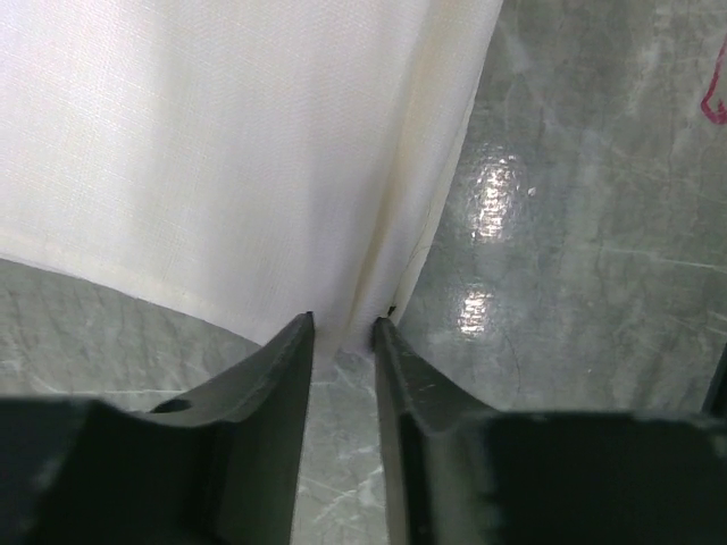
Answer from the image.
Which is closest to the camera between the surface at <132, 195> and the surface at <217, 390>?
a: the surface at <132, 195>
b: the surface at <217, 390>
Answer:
b
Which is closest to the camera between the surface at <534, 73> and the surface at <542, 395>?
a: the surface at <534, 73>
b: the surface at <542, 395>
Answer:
a
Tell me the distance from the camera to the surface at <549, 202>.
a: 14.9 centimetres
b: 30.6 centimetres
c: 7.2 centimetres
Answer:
a
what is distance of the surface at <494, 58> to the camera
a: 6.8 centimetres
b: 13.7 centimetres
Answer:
b
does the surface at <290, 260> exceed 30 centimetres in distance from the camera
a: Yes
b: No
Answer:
b
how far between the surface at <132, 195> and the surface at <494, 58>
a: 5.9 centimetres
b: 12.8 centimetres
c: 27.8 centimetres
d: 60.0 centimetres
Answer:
b
